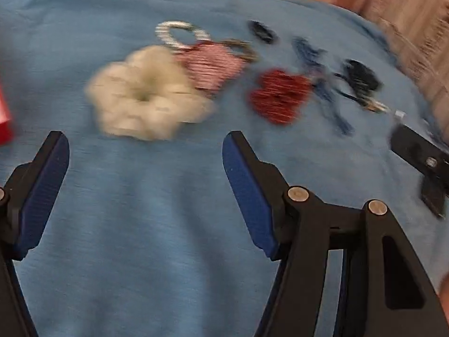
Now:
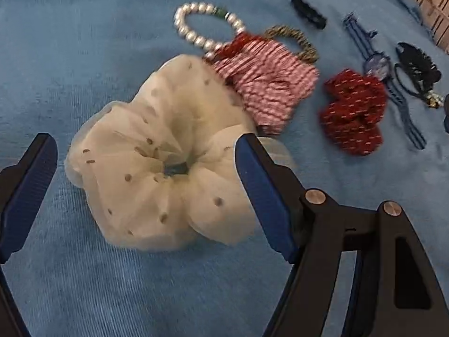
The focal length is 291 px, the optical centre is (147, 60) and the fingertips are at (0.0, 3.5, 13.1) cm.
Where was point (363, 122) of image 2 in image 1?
[280, 100]
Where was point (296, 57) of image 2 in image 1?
[235, 55]
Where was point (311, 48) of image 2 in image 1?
[255, 54]
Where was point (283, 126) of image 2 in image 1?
[214, 91]
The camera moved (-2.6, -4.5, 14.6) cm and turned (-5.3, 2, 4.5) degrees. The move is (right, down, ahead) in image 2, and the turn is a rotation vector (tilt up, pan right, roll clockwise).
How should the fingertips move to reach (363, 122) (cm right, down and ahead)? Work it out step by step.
In image 1: (280, 100)
Lens distortion: too large to triangulate
Depth by eye ≈ 19.4 cm
Right of the camera ≈ 18.6 cm
Down from the camera ≈ 5.3 cm
Offset = (right, down, depth) - fingertips = (18.6, 5.3, 19.4) - (0.0, 3.5, 13.1) = (18.6, 1.8, 6.3) cm
If I closed now, would that point be between the fingertips? no
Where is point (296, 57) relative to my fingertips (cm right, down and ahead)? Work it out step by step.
In image 1: (235, 55)
Lens distortion: too large to triangulate
Depth by eye ≈ 20.5 cm
Right of the camera ≈ 11.6 cm
Down from the camera ≈ -0.2 cm
Offset = (right, down, depth) - fingertips = (11.6, -0.2, 20.5) - (0.0, 3.5, 13.1) = (11.6, -3.7, 7.4) cm
If I closed now, would that point be between the fingertips? no
